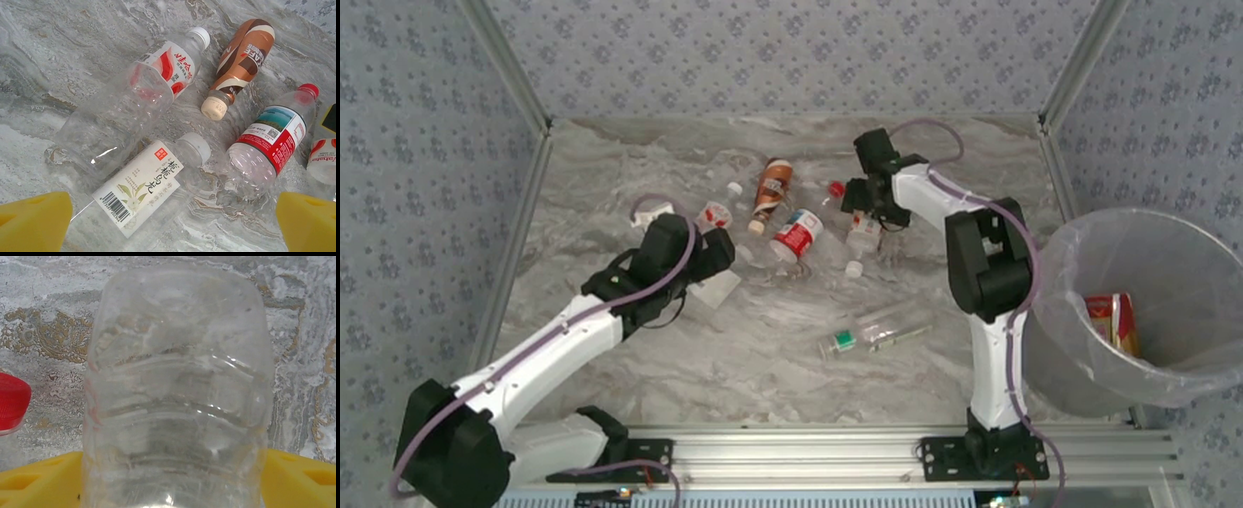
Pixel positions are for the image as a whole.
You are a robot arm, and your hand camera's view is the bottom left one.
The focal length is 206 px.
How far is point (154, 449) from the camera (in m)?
0.09
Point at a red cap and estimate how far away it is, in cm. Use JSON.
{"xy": [10, 400], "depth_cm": 8.6}
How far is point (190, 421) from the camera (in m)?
0.10
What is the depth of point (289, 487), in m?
0.07
